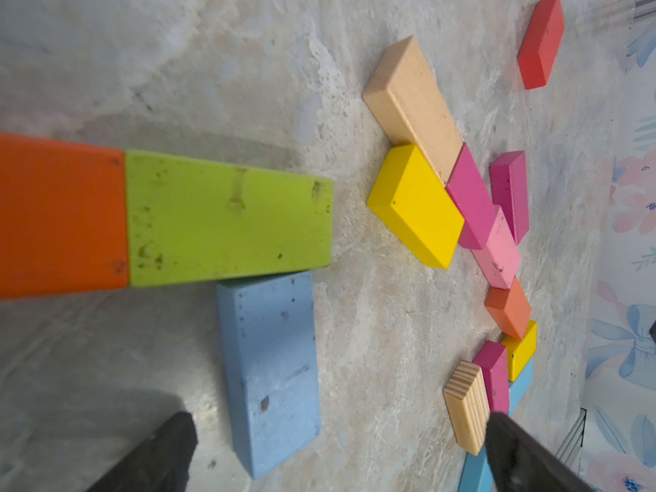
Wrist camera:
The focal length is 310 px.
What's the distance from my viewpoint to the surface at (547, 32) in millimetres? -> 217
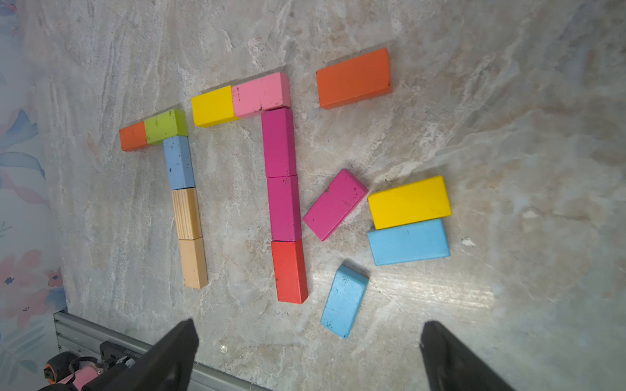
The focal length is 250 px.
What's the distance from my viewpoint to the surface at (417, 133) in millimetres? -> 201
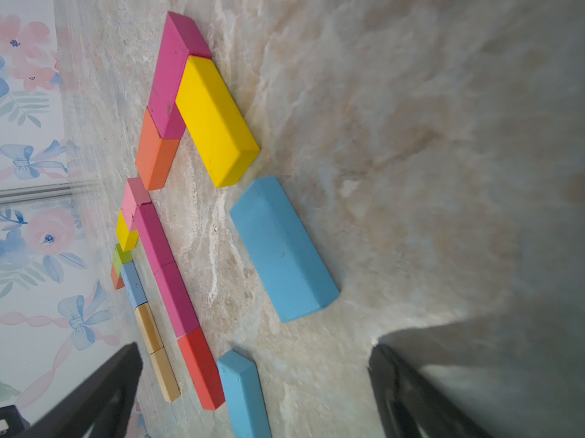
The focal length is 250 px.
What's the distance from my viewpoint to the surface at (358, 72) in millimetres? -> 85
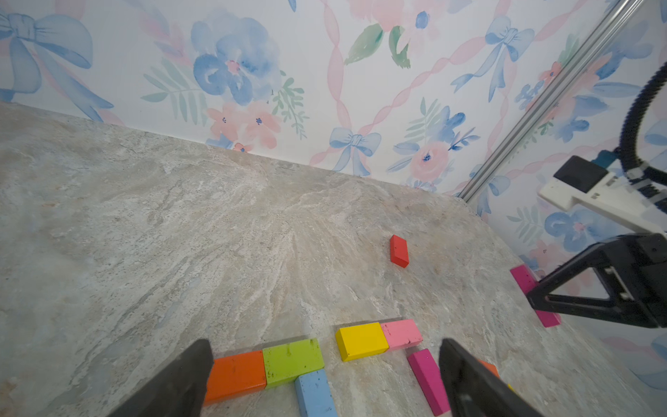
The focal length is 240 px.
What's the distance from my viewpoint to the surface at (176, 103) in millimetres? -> 425
